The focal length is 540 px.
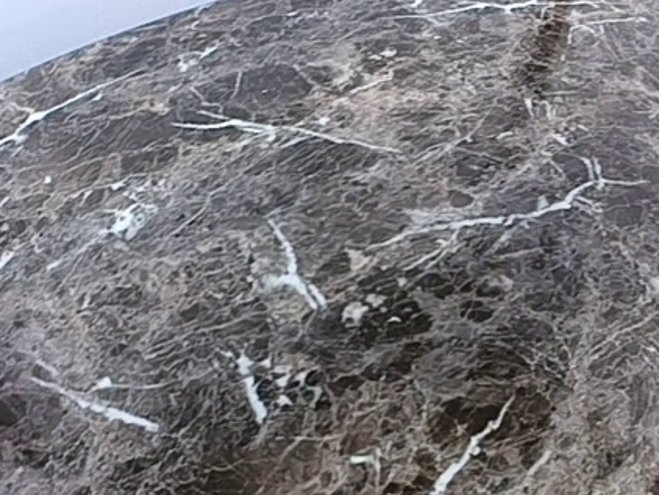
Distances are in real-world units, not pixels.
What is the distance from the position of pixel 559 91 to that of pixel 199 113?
0.303 m

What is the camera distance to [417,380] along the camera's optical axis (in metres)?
0.272

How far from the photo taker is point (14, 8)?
1.361 ft

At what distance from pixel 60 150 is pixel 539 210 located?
35.4 cm

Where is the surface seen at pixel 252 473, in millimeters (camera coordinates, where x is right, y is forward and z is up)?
(-38, 242, -109)

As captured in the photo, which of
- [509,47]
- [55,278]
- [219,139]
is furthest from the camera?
[509,47]

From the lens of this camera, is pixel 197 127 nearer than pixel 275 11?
Yes

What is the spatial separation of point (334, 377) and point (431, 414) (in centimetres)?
5.4

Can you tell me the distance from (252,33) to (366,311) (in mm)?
298

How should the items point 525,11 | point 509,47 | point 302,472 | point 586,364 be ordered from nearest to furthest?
point 302,472, point 586,364, point 509,47, point 525,11

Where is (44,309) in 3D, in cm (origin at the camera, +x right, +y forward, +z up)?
(-17.3, 29.3, -3.7)

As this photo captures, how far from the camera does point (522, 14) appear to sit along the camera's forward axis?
50.2 cm

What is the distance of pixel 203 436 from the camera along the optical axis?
0.252 m

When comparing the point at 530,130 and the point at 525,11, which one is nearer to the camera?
the point at 530,130

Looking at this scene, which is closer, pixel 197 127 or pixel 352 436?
pixel 352 436

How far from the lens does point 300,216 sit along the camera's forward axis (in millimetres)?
336

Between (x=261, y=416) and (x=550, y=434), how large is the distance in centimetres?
15.1

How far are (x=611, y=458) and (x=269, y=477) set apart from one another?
0.179 meters

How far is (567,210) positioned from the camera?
343 millimetres

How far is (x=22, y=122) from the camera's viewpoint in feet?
1.296

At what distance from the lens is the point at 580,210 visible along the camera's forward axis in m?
0.343

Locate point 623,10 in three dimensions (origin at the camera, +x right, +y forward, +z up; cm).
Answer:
(35.2, 53.4, 28.6)

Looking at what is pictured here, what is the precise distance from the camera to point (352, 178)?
0.355 meters
